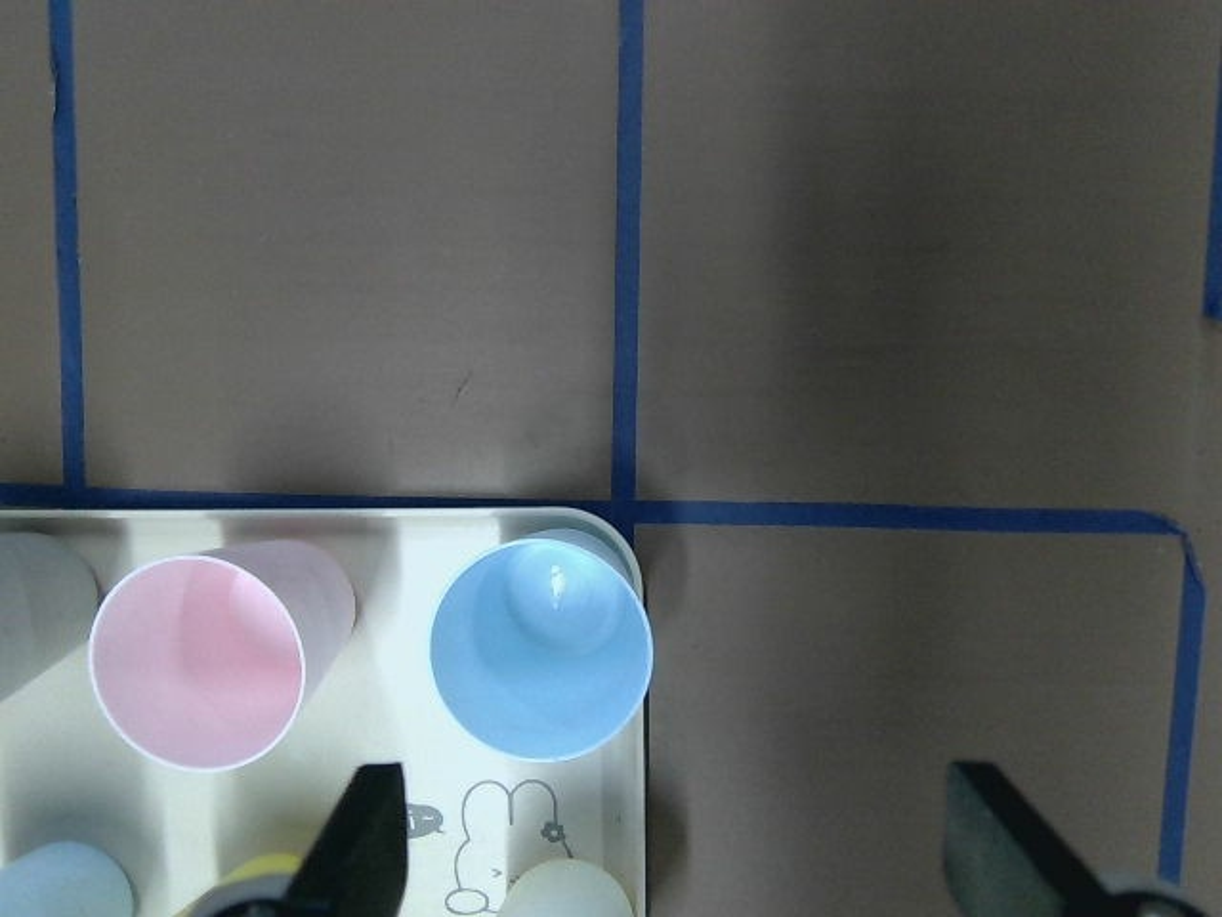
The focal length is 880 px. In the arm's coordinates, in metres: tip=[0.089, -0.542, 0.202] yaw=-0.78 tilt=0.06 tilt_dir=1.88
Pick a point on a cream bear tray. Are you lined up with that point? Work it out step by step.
Cream bear tray: at (489, 816)
Spot straight below the gripper: (671, 559)
Error right in the image: about -0.080 m
Error up in the image: about -0.113 m
Image right, in the arm's axes = (cos(yaw), sin(yaw)) = (cos(-0.78), sin(-0.78)) = (0.711, -0.703)
Image up, in the arm's axes = (-sin(yaw), cos(yaw)) = (0.703, 0.711)
Move = error right * image right + error up * image up = -0.080 * (0.711, -0.703) + (-0.113) * (0.703, 0.711) = (-0.136, -0.024) m
Target = tip + move = (0.089, -0.542) + (-0.136, -0.024) = (-0.047, -0.566) m
Length of the move = sqrt((-0.136)^2 + (-0.024)^2) = 0.138 m
Lined up (within 0.02 m)? 0.138 >= 0.02, so no
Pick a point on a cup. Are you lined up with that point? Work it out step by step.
Cup: at (214, 644)
Spot straight below the gripper: (671, 559)
Error right in the image: about -0.173 m
Error up in the image: about -0.022 m
Image right, in the arm's axes = (cos(yaw), sin(yaw)) = (cos(-0.78), sin(-0.78)) = (0.711, -0.703)
Image up, in the arm's axes = (-sin(yaw), cos(yaw)) = (0.703, 0.711)
Move = error right * image right + error up * image up = -0.173 * (0.711, -0.703) + (-0.022) * (0.703, 0.711) = (-0.138, 0.106) m
Target = tip + move = (0.089, -0.542) + (-0.138, 0.106) = (-0.049, -0.436) m
Length of the move = sqrt((-0.138)^2 + 0.106^2) = 0.174 m
Lined up (within 0.02 m)? 0.174 >= 0.02, so no
